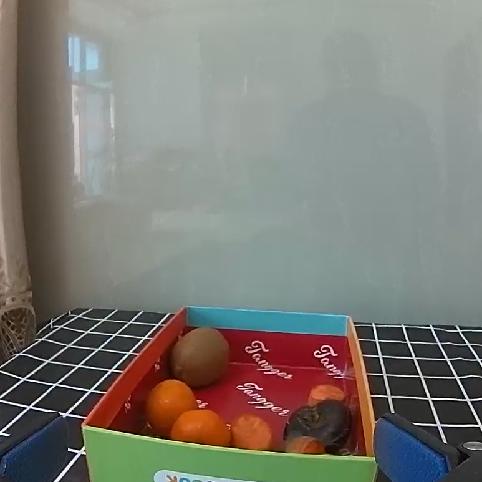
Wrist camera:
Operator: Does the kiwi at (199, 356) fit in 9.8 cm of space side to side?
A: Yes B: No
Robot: A
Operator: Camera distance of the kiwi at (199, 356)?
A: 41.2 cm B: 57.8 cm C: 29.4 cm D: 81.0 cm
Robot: A
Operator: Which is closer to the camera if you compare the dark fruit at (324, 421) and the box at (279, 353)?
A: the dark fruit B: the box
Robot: A
